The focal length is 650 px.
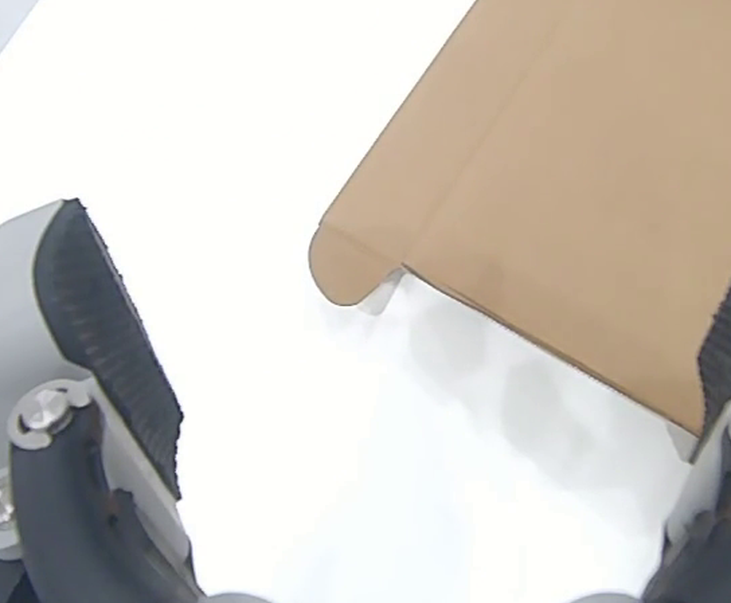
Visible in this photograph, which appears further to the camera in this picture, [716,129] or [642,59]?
[642,59]

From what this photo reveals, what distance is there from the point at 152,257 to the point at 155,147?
0.082m

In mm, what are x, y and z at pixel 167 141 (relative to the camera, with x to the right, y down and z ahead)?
(-143, -115, 471)

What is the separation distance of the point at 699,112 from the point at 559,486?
24.2cm

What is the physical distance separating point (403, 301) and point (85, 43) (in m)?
0.322

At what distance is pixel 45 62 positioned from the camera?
502mm

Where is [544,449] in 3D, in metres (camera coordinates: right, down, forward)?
(0.108, 0.089, 0.389)

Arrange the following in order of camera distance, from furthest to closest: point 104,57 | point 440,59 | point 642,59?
1. point 104,57
2. point 440,59
3. point 642,59

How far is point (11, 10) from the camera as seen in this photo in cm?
147.2

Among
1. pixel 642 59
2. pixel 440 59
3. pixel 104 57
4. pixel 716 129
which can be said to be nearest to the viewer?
pixel 716 129

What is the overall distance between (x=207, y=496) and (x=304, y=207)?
0.634 feet

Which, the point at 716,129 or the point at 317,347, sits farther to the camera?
the point at 317,347

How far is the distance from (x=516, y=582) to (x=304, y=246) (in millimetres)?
245

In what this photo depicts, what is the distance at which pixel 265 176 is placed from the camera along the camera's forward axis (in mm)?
452

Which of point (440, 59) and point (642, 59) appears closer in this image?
point (642, 59)

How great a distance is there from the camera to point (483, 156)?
0.405m

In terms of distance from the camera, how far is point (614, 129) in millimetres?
378

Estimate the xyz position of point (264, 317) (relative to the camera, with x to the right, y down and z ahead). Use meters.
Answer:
(-0.066, 0.010, 0.437)

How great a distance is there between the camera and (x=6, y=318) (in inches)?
3.83

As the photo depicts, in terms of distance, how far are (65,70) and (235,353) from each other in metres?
0.263

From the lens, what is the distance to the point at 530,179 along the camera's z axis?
0.390 metres

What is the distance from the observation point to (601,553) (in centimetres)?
37.5

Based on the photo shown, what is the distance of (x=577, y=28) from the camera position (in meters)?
0.407
